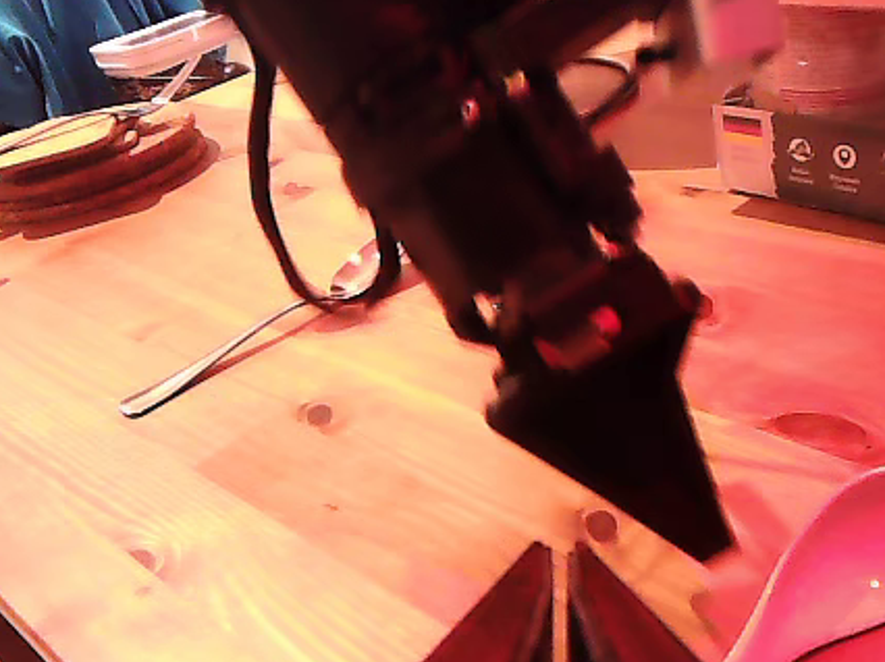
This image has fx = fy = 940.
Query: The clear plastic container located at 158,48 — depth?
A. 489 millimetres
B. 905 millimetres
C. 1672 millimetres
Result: B. 905 millimetres
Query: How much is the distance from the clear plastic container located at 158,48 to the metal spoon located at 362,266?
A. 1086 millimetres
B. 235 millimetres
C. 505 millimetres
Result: C. 505 millimetres
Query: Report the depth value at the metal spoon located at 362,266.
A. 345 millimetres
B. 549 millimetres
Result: B. 549 millimetres
